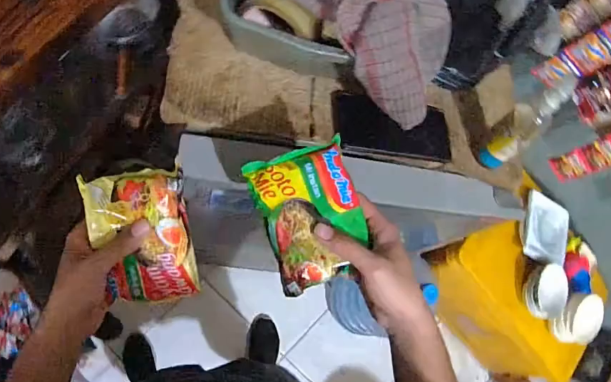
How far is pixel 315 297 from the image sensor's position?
5.064ft

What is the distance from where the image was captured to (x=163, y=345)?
4.385 feet

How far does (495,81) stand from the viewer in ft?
2.146

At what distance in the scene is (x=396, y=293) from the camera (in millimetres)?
390

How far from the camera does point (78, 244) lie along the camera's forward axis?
362 mm

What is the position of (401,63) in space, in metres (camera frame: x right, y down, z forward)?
(0.111, -0.139, 0.467)

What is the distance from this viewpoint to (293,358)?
1.473 metres

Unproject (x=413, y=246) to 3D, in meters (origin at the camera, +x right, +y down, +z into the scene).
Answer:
(0.371, 0.185, 1.459)

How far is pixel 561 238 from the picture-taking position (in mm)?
1305

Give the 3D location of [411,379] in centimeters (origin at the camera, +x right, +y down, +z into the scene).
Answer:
(11.5, 18.6, 40.5)

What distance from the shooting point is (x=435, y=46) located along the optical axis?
0.531 meters

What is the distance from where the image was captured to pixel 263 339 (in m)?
1.482
